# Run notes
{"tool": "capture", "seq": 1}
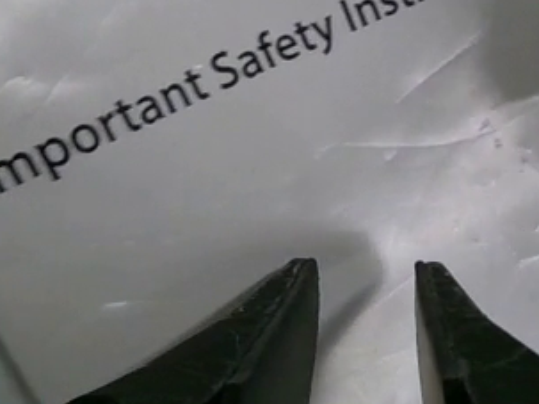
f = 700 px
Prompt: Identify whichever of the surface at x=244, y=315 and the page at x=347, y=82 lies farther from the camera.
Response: the page at x=347, y=82

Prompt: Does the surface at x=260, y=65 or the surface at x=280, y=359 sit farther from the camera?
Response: the surface at x=260, y=65

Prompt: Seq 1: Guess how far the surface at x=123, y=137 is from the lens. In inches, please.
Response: approximately 5.7 in

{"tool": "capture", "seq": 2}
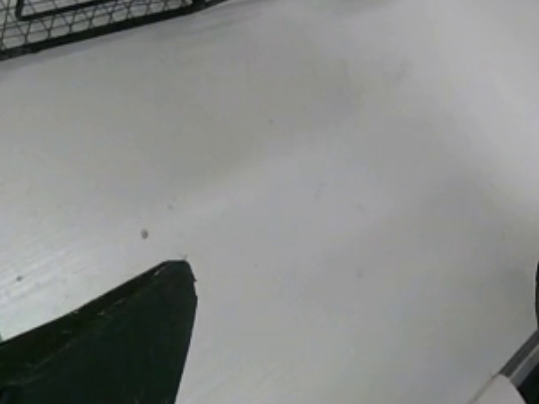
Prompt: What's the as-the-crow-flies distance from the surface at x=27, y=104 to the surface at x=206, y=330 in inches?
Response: approximately 6.5 in

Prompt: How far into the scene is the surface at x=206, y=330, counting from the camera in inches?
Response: approximately 15.9 in

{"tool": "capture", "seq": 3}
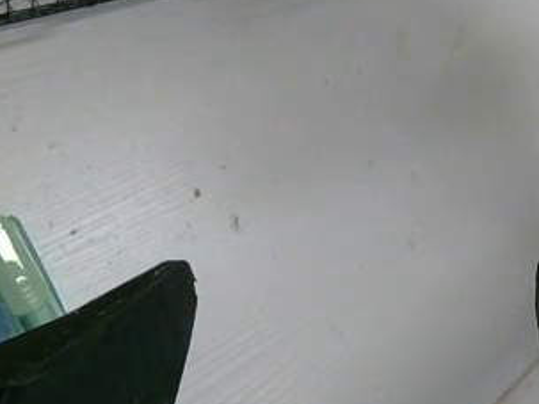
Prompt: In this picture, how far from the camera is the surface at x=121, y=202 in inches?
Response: approximately 15.2 in

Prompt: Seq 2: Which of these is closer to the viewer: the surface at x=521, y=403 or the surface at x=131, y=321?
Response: the surface at x=131, y=321

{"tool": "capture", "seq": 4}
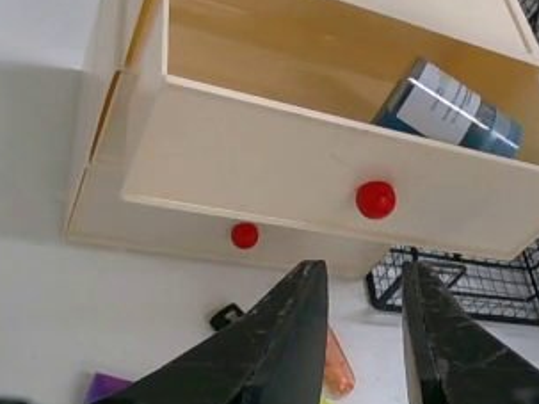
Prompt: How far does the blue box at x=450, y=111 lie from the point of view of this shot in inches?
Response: approximately 13.7 in

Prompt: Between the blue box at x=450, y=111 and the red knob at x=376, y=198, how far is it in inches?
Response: approximately 2.6 in

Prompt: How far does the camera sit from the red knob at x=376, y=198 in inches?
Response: approximately 12.8 in

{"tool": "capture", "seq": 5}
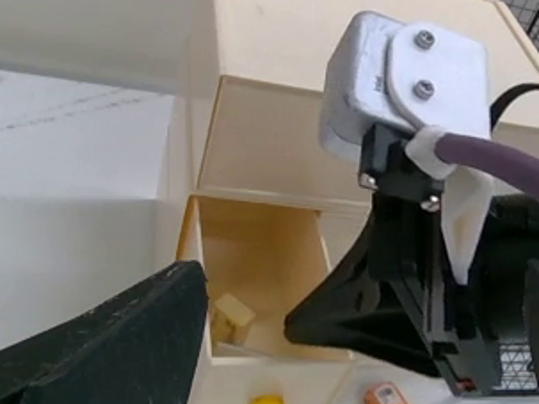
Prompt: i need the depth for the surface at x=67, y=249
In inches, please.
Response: approximately 22.0 in

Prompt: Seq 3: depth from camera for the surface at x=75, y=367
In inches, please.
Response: approximately 3.9 in

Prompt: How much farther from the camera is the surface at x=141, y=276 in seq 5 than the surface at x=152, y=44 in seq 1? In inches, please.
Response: 16.1 in

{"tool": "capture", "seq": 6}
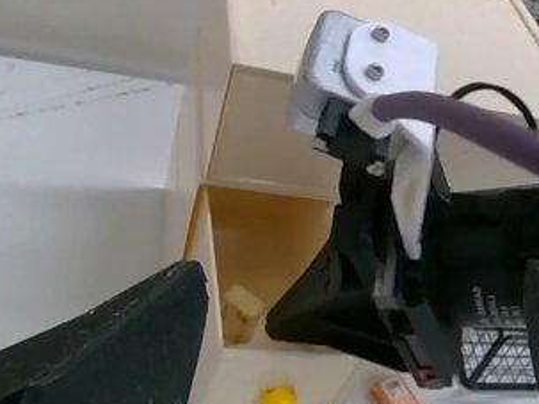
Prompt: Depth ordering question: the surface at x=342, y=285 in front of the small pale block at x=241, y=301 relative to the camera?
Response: yes

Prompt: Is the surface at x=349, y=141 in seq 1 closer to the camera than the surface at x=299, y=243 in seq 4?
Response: yes

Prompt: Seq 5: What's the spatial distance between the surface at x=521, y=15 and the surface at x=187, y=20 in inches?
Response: approximately 13.9 in

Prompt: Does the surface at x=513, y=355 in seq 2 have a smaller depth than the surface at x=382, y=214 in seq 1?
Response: no

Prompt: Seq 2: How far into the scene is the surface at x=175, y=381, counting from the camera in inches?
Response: approximately 5.6 in

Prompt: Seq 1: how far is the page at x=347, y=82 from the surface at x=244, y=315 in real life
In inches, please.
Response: approximately 2.8 in

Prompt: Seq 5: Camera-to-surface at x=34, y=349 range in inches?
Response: approximately 4.0 in

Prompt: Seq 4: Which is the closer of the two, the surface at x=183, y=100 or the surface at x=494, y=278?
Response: the surface at x=183, y=100

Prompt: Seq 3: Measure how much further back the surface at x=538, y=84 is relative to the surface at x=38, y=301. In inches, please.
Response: approximately 8.8 in

